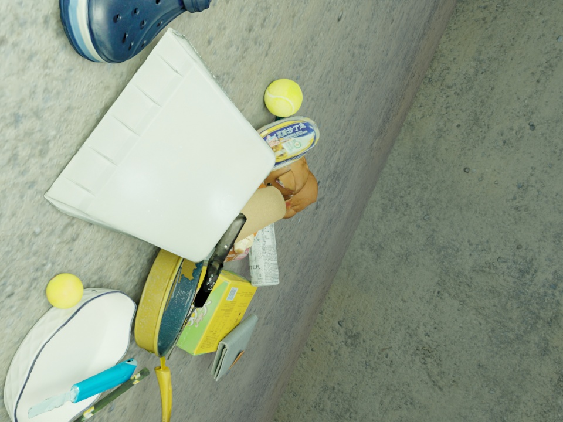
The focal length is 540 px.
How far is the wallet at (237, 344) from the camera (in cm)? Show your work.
Endpoints: (258, 318), (211, 370)
Real size ~ 14.8 cm
Size in pixels = sqrt((258 - 211)**2 + (370 - 318)**2) = 70 px
Depth = focal length * real size / size in pixels = 540 * 14.8 / 70 = 114.2 cm
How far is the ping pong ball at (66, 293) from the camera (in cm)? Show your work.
Endpoints: (45, 291), (83, 291)
Real size ~ 4.3 cm
Size in pixels = 83 - 45 = 38 px
Depth = focal length * real size / size in pixels = 540 * 4.3 / 38 = 61.1 cm
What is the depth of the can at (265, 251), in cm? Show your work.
Endpoints: (263, 228), (268, 286)
Real size ~ 12.0 cm
Size in pixels = sqrt((268 - 263)**2 + (286 - 228)**2) = 58 px
Depth = focal length * real size / size in pixels = 540 * 12.0 / 58 = 111.7 cm
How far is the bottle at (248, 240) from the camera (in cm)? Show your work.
Endpoints: (264, 185), (232, 259)
Real size ~ 14.5 cm
Size in pixels = sqrt((264 - 232)**2 + (259 - 185)**2) = 81 px
Depth = focal length * real size / size in pixels = 540 * 14.5 / 81 = 96.7 cm
